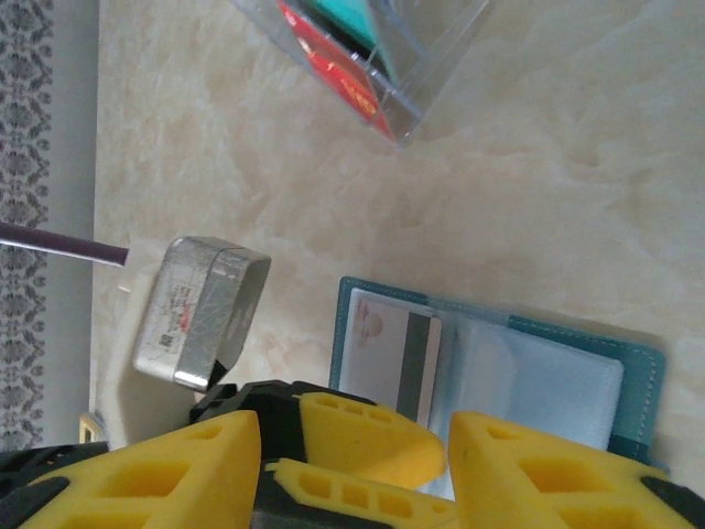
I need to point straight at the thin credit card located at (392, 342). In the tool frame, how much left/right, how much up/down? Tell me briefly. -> Shift 0.021m right and 0.061m down.
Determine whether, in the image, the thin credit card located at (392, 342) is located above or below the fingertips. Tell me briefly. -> The thin credit card located at (392, 342) appears above the fingertips in the image.
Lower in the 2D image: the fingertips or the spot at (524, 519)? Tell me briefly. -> In the 2D image, the spot at (524, 519) appears lower than the fingertips.
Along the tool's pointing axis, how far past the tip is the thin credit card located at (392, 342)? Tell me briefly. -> Around 0.119m forward.
